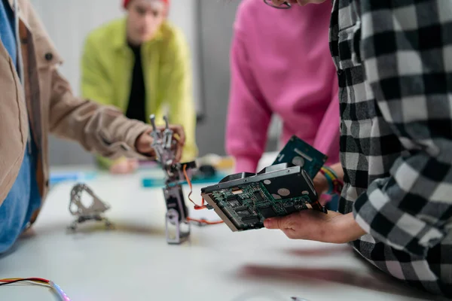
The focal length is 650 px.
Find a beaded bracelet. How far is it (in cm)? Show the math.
Location: (332, 180)
Edges: (324, 165), (339, 194)
Span in pixels = √((339 − 324)² + (194 − 165)²) = 33 px
Actual span ≈ 5.5 cm
Depth = focal length × actual span / span in pixels = 650 × 5.5 / 33 = 108.3 cm
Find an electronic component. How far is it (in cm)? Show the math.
Location: (261, 196)
Edges: (207, 206), (313, 186)
Span in pixels = √((313 − 207)² + (206 − 186)²) = 108 px
Actual span ≈ 15.3 cm
Depth = focal length × actual span / span in pixels = 650 × 15.3 / 108 = 92.1 cm
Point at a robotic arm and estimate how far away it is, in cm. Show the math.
Location: (172, 183)
Edges: (163, 117), (180, 242)
Span in pixels = √((180 − 163)² + (242 − 117)²) = 126 px
Actual span ≈ 21.5 cm
Depth = focal length × actual span / span in pixels = 650 × 21.5 / 126 = 110.9 cm
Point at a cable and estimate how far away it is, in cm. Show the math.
Location: (196, 205)
Edges: (182, 168), (207, 224)
Span in pixels = √((207 − 182)² + (224 − 168)²) = 61 px
Actual span ≈ 9.6 cm
Depth = focal length × actual span / span in pixels = 650 × 9.6 / 61 = 102.3 cm
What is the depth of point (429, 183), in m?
0.784
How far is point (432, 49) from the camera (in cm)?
79.3
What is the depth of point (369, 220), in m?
0.824
